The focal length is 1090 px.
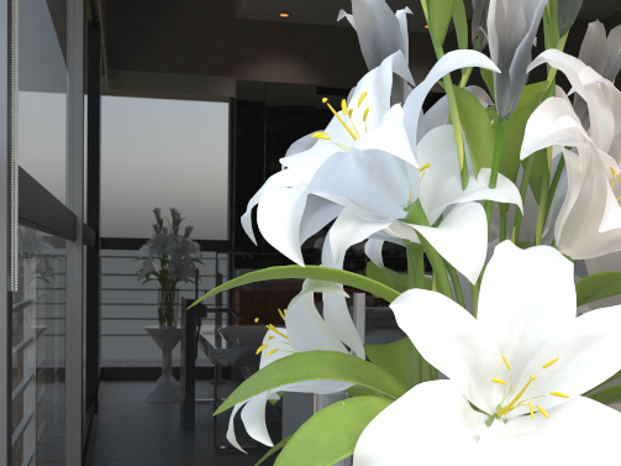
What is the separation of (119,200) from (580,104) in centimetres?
329

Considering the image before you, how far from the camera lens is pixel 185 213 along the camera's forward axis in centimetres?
414

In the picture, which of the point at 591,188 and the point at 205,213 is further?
the point at 205,213

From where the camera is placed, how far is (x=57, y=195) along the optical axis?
398cm

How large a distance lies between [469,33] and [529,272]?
146 inches

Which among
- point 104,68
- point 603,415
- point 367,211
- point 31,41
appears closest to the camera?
point 603,415

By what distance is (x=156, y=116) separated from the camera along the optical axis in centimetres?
413

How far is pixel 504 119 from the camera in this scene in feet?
2.61

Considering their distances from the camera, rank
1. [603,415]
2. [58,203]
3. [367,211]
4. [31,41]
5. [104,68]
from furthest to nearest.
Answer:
[104,68], [31,41], [58,203], [367,211], [603,415]

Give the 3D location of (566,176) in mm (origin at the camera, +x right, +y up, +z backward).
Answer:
(239, 54, -1014)

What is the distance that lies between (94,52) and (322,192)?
349 cm

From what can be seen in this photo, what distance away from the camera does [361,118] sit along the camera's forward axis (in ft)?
2.76

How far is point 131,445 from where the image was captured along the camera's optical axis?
4.09 m

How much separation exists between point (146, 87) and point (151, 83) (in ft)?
0.07

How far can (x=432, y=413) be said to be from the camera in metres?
0.71

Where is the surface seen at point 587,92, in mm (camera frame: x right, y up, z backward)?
(217, 111, -851)

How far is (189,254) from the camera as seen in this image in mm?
4139

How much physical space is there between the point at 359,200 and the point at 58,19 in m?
3.56

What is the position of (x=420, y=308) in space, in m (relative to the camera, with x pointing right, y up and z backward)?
(0.07, -0.05, -0.74)

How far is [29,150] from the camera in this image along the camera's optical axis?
3.17m

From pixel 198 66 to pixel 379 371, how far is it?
3.43 meters

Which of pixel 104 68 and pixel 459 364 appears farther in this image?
pixel 104 68

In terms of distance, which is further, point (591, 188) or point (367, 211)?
point (367, 211)
